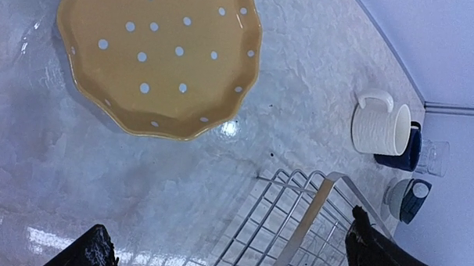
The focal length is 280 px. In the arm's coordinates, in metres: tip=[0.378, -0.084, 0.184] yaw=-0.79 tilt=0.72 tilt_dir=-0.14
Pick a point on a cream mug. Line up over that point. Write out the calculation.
Cream mug: at (380, 127)
Going straight down, the gripper lands at: (116, 154)
Gap right in the picture ~ 0.390 m
Gap up in the picture ~ -0.007 m (measured parallel to the ground, though from here the point appears above the landing spot)
Picture right, in the arm's axes = (cos(yaw), sin(yaw)) = (cos(-0.79), sin(-0.79)) = (0.704, -0.710)
Picture up, in the arm's axes = (-sin(yaw), cos(yaw)) = (0.710, 0.704)
Move = gap right * picture right + gap up * picture up = 0.390 * (0.704, -0.710) + (-0.007) * (0.710, 0.704) = (0.270, -0.282) m
New position = tip + move = (0.378, -0.084) + (0.270, -0.282) = (0.648, -0.366) m
Distance to move = sqrt(0.270**2 + (-0.282)**2) = 0.390 m
Lined up before the move (within 0.02 m)? 0.390 >= 0.02, so no
